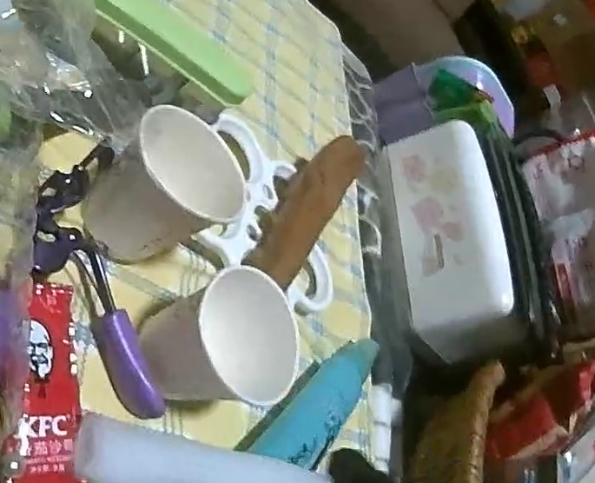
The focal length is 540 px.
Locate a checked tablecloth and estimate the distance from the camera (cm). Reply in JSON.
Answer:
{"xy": [228, 1], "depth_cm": 36.7}

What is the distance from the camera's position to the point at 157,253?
198 mm

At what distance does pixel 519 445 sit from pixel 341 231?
0.628 feet

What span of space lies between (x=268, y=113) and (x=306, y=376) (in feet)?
0.557

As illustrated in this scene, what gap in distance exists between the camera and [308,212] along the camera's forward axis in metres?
0.270

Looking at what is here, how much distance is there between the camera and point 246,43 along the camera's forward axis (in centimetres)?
36.0

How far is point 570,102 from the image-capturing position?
1.894 ft

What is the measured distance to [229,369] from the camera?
170 mm

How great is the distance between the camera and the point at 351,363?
0.907ft

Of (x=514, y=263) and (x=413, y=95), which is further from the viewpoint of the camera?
(x=413, y=95)

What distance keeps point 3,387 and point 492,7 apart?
1.689 m

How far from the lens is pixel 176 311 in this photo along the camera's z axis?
0.175m

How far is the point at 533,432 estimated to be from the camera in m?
0.331

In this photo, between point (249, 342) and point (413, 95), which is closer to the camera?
point (249, 342)

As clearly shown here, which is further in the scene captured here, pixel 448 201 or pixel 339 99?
pixel 339 99

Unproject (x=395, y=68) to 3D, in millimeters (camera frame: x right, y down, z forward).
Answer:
(226, -375, 1112)

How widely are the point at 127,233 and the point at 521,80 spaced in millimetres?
1412

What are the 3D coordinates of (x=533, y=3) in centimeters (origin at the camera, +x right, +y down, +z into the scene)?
(92.6, -90.1, 172.7)
